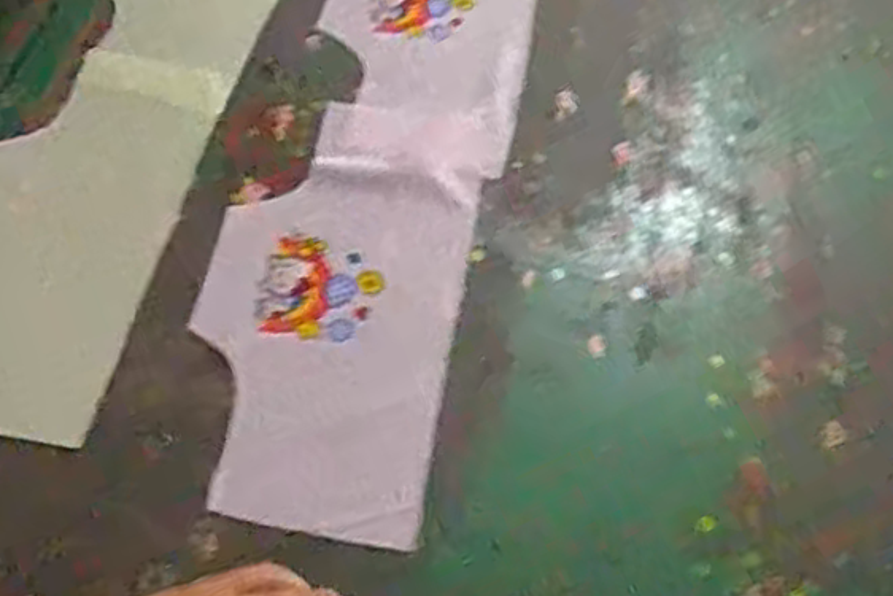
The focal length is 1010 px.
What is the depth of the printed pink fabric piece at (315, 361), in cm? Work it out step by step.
Endpoints: (354, 171), (291, 531)
Physical size ≈ 24.1 cm
Size in pixels = sqrt((354 - 291)^2 + (531 - 171)^2) = 365 px
Distance from the camera = focal length * physical size / size in pixels = 1010 * 24.1 / 365 = 66.7 cm
